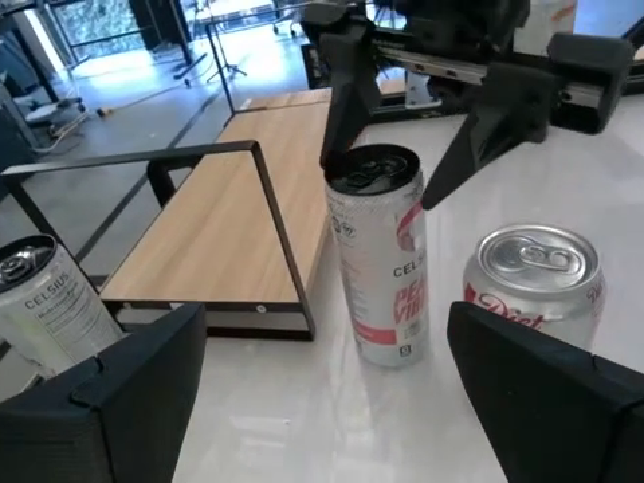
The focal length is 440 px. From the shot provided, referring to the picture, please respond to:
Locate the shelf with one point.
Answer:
[218,216]

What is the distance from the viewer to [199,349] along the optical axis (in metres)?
0.098

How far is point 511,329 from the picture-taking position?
0.297ft

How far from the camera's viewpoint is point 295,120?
0.643 meters

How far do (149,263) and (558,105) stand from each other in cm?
35.3

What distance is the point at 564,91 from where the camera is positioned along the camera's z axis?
22.5cm

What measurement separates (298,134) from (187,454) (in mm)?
422

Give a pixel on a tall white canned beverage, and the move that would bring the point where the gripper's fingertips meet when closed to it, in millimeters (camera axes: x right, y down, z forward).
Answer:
[384,270], offset (36, -3, 157)

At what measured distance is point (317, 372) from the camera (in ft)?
1.133

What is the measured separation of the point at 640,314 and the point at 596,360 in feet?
1.048

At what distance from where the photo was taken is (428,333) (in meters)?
0.334

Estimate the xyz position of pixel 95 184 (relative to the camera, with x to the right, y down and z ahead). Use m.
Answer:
(-1.560, -0.394, 2.873)

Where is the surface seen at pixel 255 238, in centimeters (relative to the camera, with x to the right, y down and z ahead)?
(-6.5, -0.3, 42.0)

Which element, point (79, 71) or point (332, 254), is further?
point (79, 71)

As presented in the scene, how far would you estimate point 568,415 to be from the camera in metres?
0.071

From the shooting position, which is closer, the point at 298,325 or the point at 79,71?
the point at 298,325

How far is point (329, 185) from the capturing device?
254 mm

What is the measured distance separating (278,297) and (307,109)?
1.329 ft

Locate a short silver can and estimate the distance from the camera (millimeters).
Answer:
(538, 287), 215 millimeters

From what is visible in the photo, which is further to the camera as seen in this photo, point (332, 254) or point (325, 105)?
point (325, 105)
